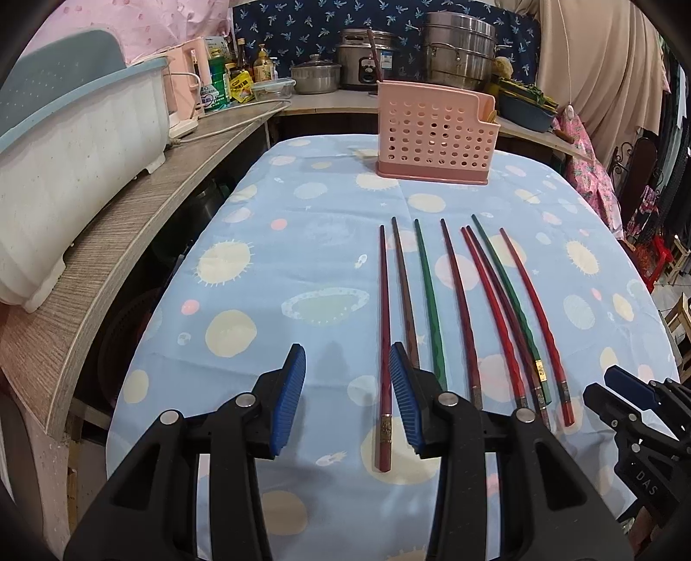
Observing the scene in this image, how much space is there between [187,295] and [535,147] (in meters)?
1.07

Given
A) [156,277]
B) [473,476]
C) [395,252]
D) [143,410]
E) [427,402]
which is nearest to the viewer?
[473,476]

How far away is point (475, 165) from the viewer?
1.154 ft

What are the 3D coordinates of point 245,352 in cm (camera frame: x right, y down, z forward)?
(-8.1, 5.8, 19.5)

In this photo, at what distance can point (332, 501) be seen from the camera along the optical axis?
0.12 metres

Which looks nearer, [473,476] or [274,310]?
[473,476]

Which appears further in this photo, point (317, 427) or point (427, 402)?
point (317, 427)

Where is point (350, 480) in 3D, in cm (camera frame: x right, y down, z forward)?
(0.3, 12.7, 13.3)

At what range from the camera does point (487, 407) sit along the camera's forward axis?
159mm

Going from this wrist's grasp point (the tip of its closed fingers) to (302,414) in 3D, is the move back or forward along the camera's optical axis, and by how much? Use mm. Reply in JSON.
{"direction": "forward", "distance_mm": 34}

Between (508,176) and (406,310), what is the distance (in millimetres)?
380

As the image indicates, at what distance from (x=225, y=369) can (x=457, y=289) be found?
212 millimetres

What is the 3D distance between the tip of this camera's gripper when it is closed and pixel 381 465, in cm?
8.8

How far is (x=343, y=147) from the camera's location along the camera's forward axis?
1.524 feet

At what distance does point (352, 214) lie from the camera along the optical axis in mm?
311

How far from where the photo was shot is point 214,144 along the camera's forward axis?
361mm

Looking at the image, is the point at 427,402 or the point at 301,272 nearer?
the point at 427,402

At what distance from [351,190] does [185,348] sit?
27.8 cm

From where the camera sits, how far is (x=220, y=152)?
337 millimetres

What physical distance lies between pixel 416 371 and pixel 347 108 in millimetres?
705

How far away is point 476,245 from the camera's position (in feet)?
0.89

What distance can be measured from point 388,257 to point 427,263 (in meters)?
0.04

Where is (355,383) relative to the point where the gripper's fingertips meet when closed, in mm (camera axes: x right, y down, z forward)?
(7, 40, 49)

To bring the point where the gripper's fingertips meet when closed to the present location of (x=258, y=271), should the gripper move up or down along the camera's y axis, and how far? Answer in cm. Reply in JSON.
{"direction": "up", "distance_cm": 4.3}

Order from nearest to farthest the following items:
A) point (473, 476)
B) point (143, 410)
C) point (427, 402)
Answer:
point (473, 476) < point (427, 402) < point (143, 410)

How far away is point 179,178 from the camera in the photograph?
282mm

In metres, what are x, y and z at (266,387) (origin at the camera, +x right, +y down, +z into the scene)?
(-0.028, 0.039, 0.086)
